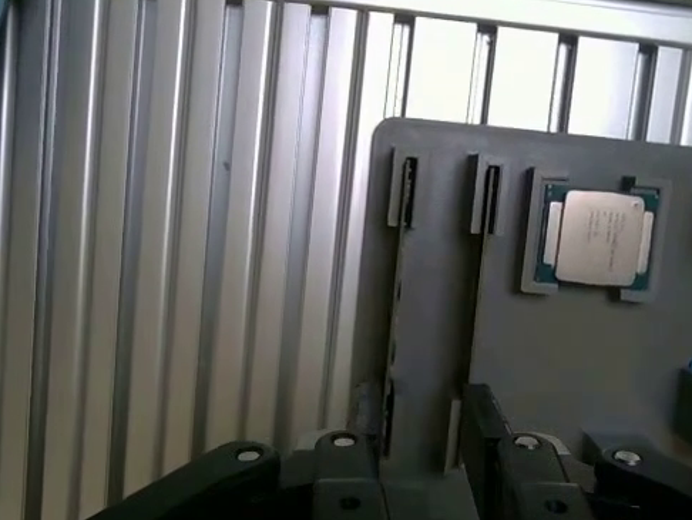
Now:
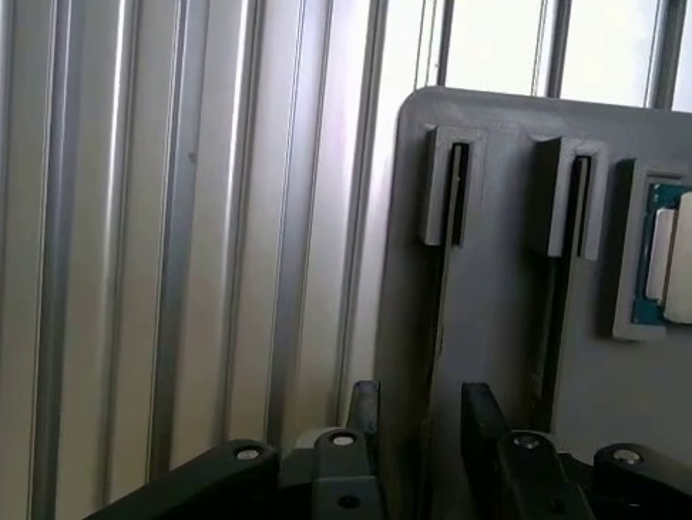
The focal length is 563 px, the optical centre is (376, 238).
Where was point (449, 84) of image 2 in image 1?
[407, 115]
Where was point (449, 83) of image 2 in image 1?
[407, 114]
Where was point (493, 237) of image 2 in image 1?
[439, 222]
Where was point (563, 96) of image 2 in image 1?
[488, 122]
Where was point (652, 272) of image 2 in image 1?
[547, 246]
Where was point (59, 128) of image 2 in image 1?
[134, 147]
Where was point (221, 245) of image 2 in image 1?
[248, 229]
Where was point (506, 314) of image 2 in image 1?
[448, 276]
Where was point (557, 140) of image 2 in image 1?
[477, 155]
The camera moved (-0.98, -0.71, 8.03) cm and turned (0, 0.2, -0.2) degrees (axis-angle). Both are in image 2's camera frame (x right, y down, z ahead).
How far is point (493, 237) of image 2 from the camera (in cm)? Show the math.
In image 1: (439, 222)
Lens distortion: small
Corrected for the turn = (439, 222) rotated by (0, -0.2, 0.2) degrees = (437, 222)
Shift in x = 437 - 493 = -56 px
Pixels from centre = 437 - 376 = 61 px
Depth = (focal length * move right - pixels from centre * move ahead) / shift = (563 * (-0.98) - 61 * 8.03) / (-56) = (-551.74 - 489.83) / (-56) = -1041.57 / (-56) = 18.6 cm
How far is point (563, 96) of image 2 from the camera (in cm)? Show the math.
In image 1: (488, 122)
Lens distortion: small
Corrected for the turn = (488, 122) rotated by (0, -0.2, 0.2) degrees = (486, 122)
Shift in x = 486 - 563 = -77 px
Pixels from centre = 486 - 376 = 110 px
Depth = (focal length * move right - pixels from centre * move ahead) / shift = (563 * (-0.98) - 110 * 8.03) / (-77) = (-551.74 - 883.3) / (-77) = -1435.04 / (-77) = 18.6 cm
